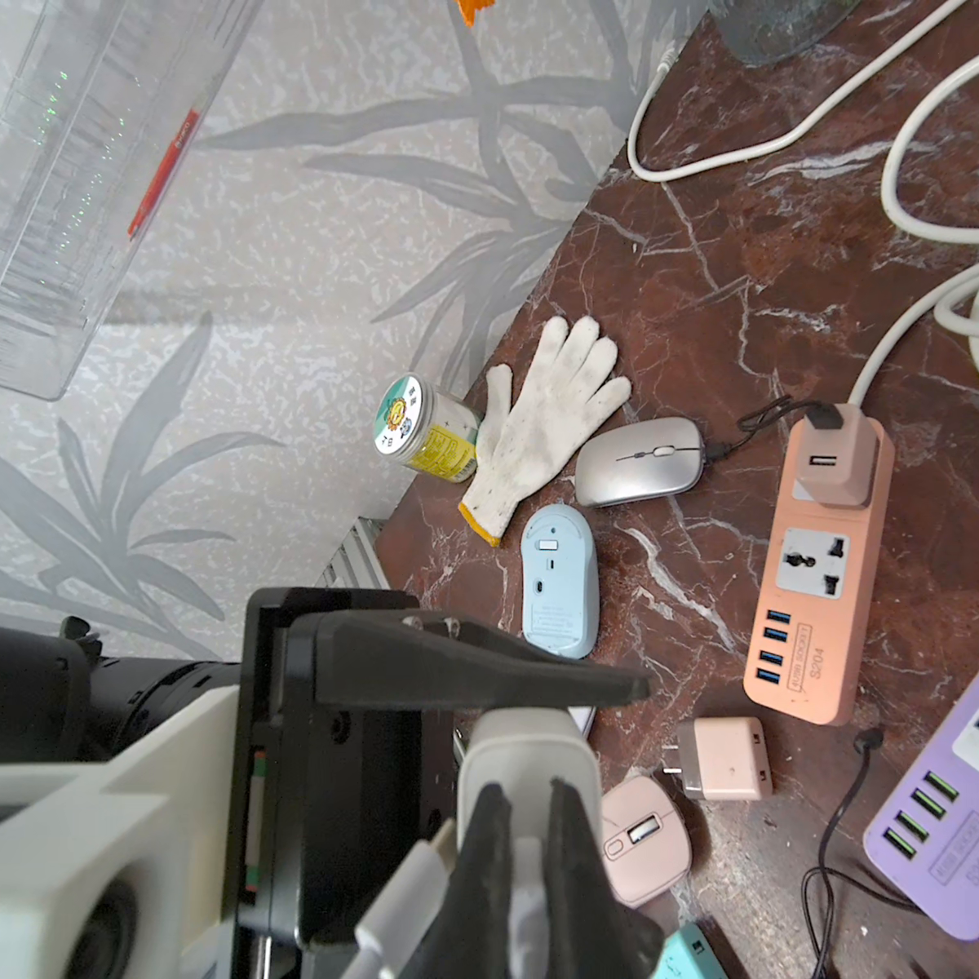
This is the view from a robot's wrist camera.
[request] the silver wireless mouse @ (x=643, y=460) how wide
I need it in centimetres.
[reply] 5.6
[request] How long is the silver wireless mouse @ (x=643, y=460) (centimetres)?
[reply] 10.1
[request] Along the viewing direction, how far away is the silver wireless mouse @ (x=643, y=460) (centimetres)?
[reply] 40.8
